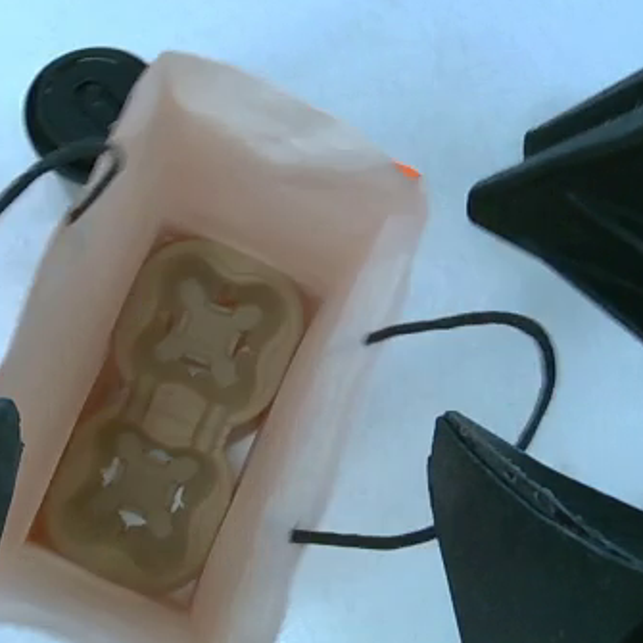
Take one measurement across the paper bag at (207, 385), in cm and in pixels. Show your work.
True span ~ 12.5 cm
Opposite edges: (21, 316), (345, 437)
Span in pixels = sqrt((345 - 21)**2 + (437 - 316)**2) = 346 px
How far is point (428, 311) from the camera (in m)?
0.560
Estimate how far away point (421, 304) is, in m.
0.561
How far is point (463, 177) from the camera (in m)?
0.588
